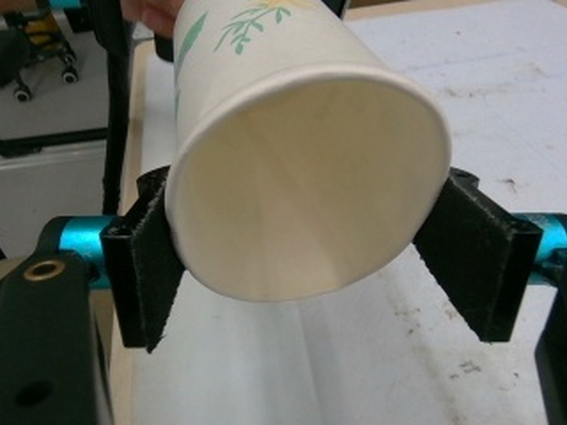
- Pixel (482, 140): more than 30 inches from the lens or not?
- no
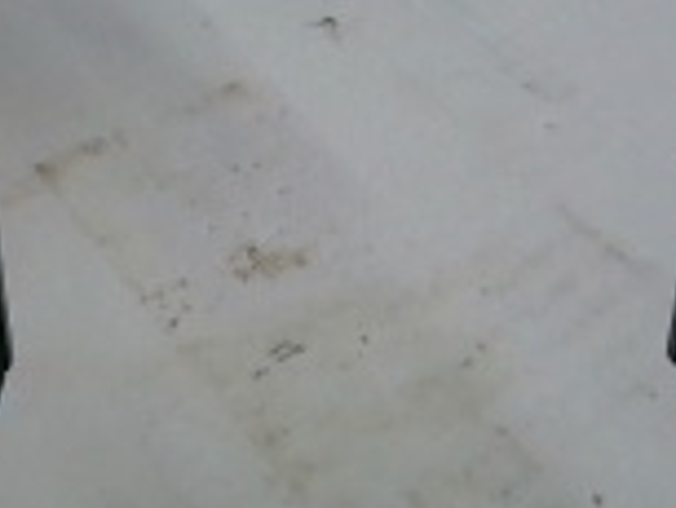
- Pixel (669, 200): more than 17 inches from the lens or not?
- no
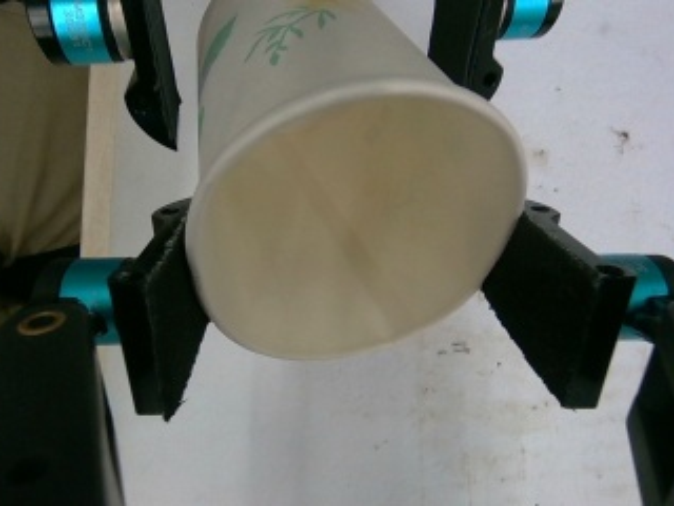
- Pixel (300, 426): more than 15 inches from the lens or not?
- no
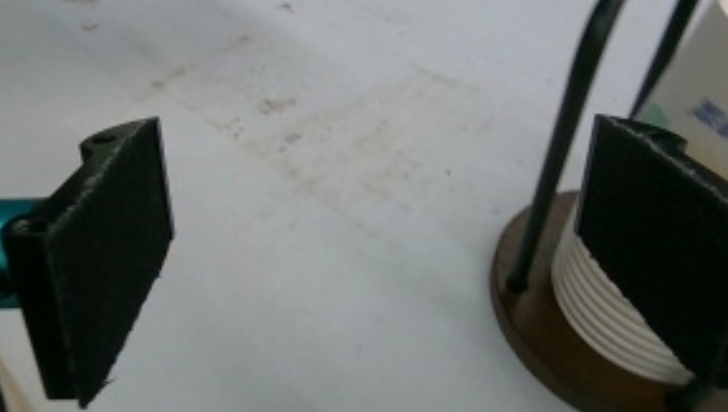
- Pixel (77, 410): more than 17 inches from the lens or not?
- no
